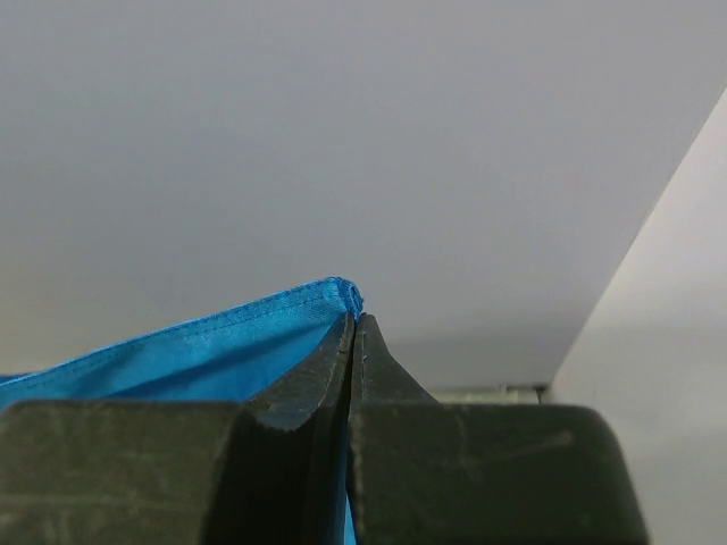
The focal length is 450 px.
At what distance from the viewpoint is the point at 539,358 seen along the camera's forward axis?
1.731ft

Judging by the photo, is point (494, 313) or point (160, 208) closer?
point (160, 208)

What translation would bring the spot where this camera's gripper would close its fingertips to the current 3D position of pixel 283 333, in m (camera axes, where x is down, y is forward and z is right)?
(0.003, 0.001, -0.024)

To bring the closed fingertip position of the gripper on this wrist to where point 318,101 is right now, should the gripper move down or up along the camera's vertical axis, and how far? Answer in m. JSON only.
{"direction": "up", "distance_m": 0.121}

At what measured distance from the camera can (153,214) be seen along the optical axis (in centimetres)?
34.7

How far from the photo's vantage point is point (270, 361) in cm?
15.6

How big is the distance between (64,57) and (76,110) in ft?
0.114

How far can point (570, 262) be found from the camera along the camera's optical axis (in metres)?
0.388

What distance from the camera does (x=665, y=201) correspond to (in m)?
0.321

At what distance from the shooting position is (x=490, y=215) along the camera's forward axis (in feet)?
1.132

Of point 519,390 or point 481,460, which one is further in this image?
point 519,390

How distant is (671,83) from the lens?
25.7 cm

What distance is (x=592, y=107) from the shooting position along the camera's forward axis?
10.63 inches

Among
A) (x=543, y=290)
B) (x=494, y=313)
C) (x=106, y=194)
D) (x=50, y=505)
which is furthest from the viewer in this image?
(x=494, y=313)

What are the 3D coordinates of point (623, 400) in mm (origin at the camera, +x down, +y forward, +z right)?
(117, 397, 225)

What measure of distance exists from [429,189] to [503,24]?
11.8 centimetres

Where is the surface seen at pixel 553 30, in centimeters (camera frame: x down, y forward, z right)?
(-12.8, 23.5, 9.7)

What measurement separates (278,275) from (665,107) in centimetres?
31.4

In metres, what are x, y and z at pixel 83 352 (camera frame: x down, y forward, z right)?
(0.098, 0.526, -0.343)

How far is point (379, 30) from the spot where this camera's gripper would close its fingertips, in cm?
17.2

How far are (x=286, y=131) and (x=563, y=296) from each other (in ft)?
0.987

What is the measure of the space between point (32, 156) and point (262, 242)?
16.8 centimetres

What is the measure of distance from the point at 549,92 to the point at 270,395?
254 millimetres

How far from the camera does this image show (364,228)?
35.8 centimetres

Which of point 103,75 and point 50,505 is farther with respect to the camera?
point 103,75

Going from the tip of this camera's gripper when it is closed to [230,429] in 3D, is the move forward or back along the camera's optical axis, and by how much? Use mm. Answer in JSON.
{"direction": "back", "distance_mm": 116}

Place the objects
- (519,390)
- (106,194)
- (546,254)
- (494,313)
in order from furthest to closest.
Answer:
(519,390) → (494,313) → (546,254) → (106,194)
